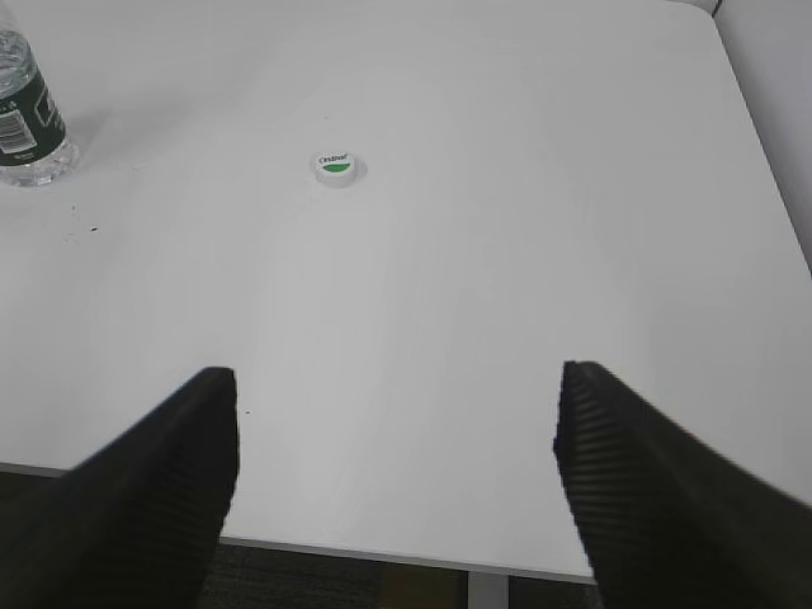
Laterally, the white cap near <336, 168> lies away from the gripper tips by 4.2 cm to the left.
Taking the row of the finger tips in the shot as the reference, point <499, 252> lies above it.
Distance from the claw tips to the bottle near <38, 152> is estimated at 40.9 cm.
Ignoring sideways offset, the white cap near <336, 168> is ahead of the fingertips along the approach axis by 35.7 cm.
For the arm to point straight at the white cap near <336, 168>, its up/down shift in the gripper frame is 4.1 cm down.
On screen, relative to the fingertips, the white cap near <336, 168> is higher.
